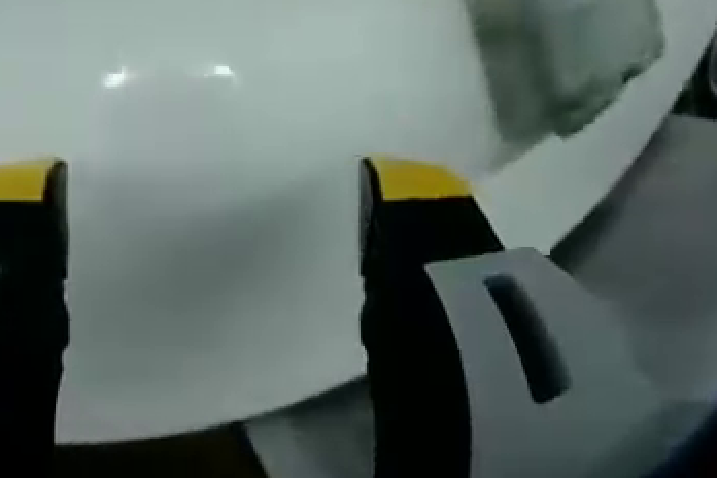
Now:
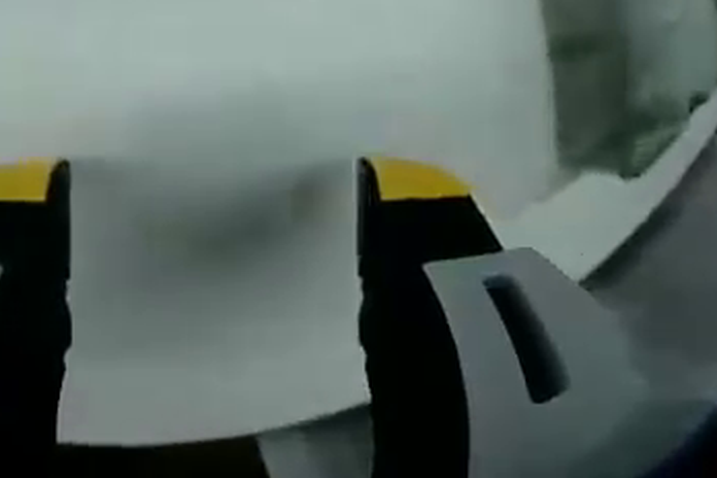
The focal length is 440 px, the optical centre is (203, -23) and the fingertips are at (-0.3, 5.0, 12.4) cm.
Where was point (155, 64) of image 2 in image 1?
[128, 74]
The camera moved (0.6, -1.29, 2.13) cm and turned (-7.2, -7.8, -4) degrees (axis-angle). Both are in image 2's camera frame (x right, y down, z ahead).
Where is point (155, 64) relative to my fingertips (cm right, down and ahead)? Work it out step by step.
In image 1: (128, 74)
Lens distortion: small
Without the rotation = (128, 74) rotated by (7.2, 7.8, 4) degrees = (185, 13)
Shift in y = 13 - 64 = -51 px
Pixels from centre = 13 - (-23) = 36 px
Depth = (focal length * move down - pixels from centre * move ahead) / shift = (440 * (-1.29) - 36 * 2.13) / (-51) = (-567.6 - 76.68) / (-51) = -644.28 / (-51) = 12.6 cm
Right of the camera = (x - centre x) * depth / focal length = (155 - 203) * 12.6 / 440 = -1.4 cm
Down from the camera = (y - centre y) * depth / focal length = (64 - (-23)) * 12.6 / 440 = 2.5 cm
From the fingertips = (right, down, depth) - fingertips = (-1.4, 2.5, 12.6) - (-0.3, 5.0, 12.4) = (-1.1, -2.5, 0.2) cm
Between the fingers? no
